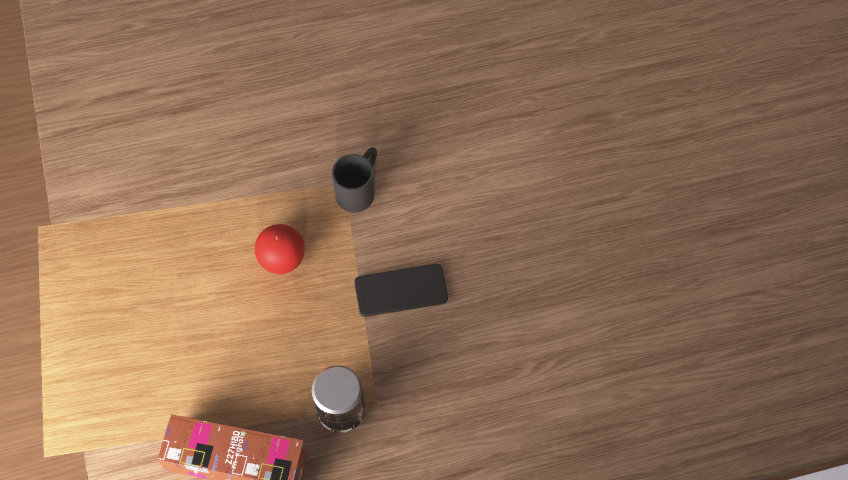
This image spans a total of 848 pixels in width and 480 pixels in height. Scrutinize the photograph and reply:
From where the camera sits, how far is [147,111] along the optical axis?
2030mm

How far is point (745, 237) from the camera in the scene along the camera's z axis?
6.345ft

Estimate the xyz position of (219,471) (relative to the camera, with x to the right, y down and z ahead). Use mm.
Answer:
(-297, 336, 1701)

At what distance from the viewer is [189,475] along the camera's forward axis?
69.46 inches

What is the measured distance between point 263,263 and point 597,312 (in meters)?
0.538

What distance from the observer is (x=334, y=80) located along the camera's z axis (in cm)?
205.8

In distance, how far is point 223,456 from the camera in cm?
171.0

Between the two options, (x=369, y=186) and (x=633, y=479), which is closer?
(x=633, y=479)

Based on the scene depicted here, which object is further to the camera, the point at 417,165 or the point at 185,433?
the point at 417,165

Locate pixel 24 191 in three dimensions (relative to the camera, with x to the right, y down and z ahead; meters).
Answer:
(-1.007, -0.122, 2.957)

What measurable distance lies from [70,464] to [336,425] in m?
1.160

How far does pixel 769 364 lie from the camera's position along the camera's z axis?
1.842 metres

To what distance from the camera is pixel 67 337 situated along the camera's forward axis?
1.857 m

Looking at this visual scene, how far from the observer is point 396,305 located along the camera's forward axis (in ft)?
6.143

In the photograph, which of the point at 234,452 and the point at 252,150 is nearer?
the point at 234,452

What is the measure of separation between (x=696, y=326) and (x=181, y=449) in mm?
821

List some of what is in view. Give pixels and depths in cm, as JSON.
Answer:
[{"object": "mug", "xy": [354, 181], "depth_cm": 197.0}, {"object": "phone", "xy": [400, 290], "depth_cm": 188.3}]

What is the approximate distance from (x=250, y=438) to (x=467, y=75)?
2.463ft
